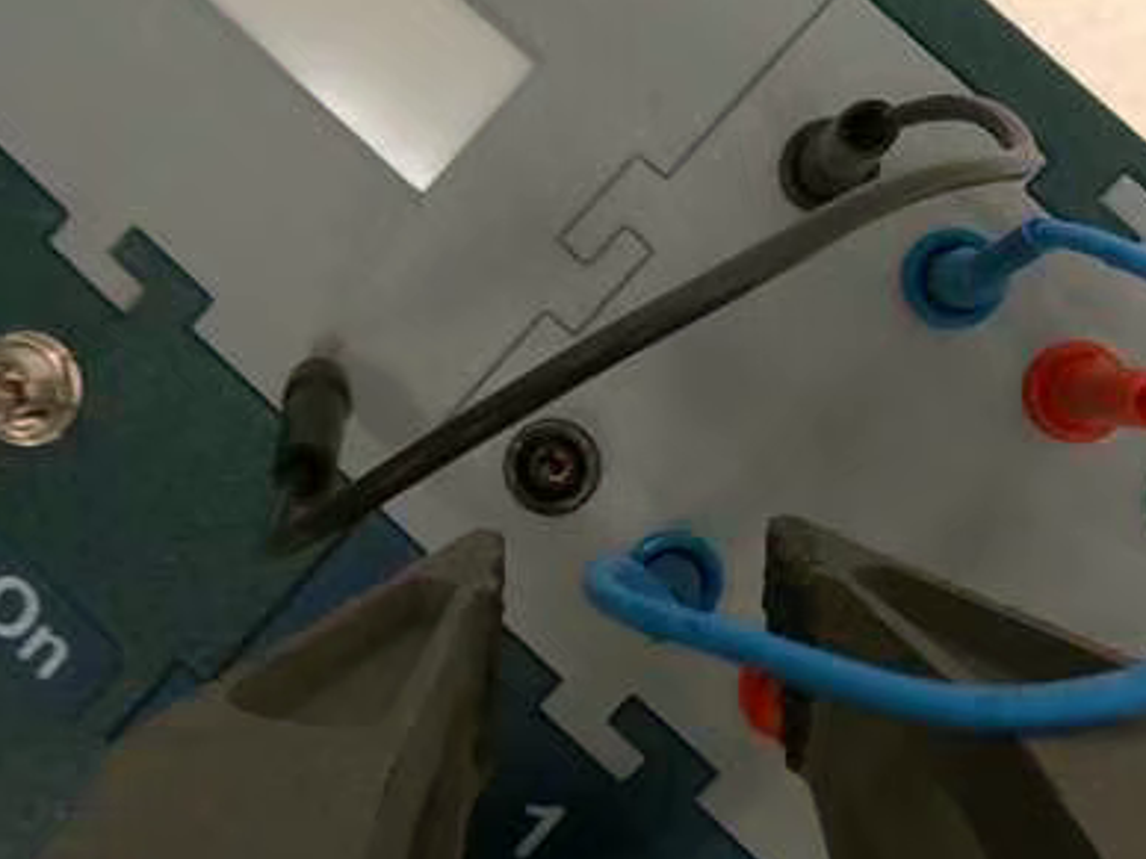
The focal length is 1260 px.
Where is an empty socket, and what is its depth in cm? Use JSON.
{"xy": [553, 464], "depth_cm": 17.7}
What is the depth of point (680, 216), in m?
0.177
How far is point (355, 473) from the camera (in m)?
0.182
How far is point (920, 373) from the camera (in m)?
0.174
